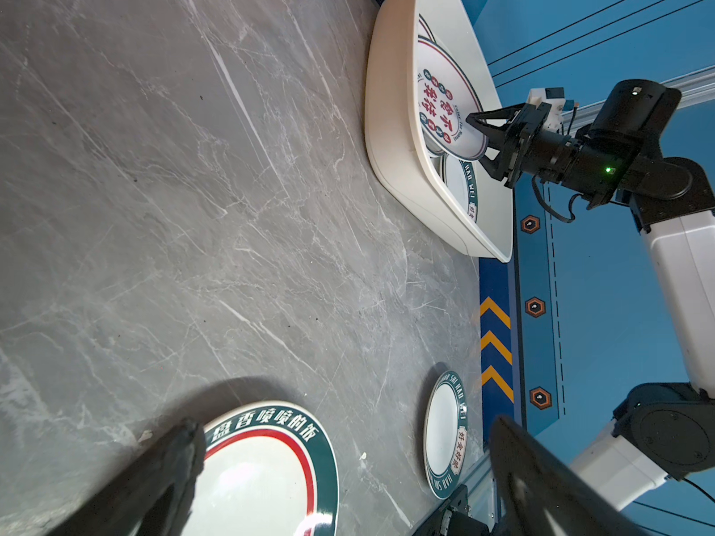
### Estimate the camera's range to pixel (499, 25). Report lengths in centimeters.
Around 52.8 cm

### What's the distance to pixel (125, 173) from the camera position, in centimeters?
Around 18.5 cm

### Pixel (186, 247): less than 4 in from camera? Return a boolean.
False

